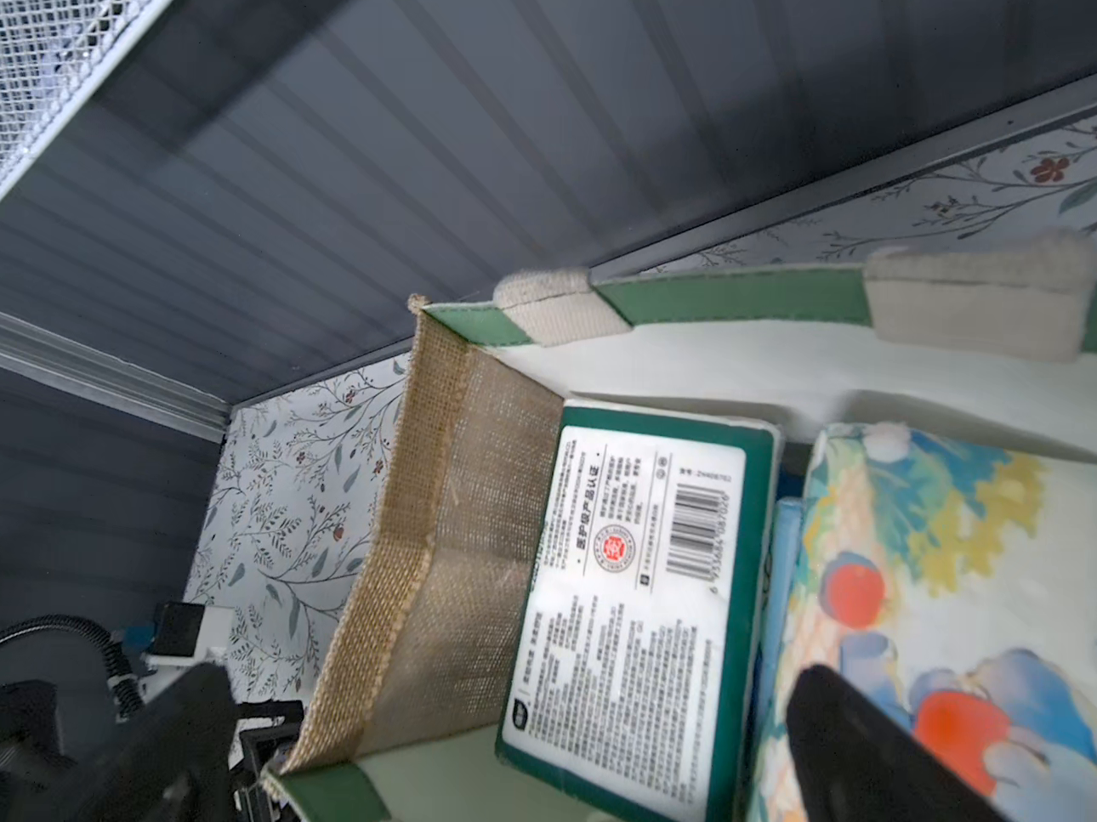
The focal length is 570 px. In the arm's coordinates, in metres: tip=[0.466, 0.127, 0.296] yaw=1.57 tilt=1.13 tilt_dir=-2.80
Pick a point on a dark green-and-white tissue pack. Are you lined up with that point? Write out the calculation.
Dark green-and-white tissue pack: pixel (644, 622)
Spot straight below the gripper: (756, 726)
Error right in the picture ≈ -0.031 m
Error up in the picture ≈ 0.031 m
Picture right, in the arm's axes = (cos(yaw), sin(yaw)) = (cos(1.57), sin(1.57)) = (0.001, 1.000)
Picture up, in the arm's axes = (-sin(yaw), cos(yaw)) = (-1.000, 0.001)
Move = error right * picture right + error up * picture up = -0.031 * (0.001, 1.000) + 0.031 * (-1.000, 0.001) = (-0.031, -0.031) m
Goal = tip + move = (0.466, 0.127) + (-0.031, -0.031) = (0.435, 0.096) m
Distance to move = sqrt((-0.031)^2 + (-0.031)^2) = 0.044 m
Lined up (within 0.02 m)? 0.044 >= 0.02, so no
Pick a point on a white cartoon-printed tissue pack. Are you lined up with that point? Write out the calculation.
White cartoon-printed tissue pack: pixel (1005, 578)
Spot straight below the gripper: (756, 726)
Error right in the picture ≈ 0.077 m
Error up in the picture ≈ 0.029 m
Picture right, in the arm's axes = (cos(yaw), sin(yaw)) = (cos(1.57), sin(1.57)) = (0.001, 1.000)
Picture up, in the arm's axes = (-sin(yaw), cos(yaw)) = (-1.000, 0.001)
Move = error right * picture right + error up * picture up = 0.077 * (0.001, 1.000) + 0.029 * (-1.000, 0.001) = (-0.029, 0.077) m
Goal = tip + move = (0.466, 0.127) + (-0.029, 0.077) = (0.437, 0.204) m
Distance to move = sqrt((-0.029)^2 + 0.077^2) = 0.082 m
Lined up (within 0.02 m)? 0.082 >= 0.02, so no
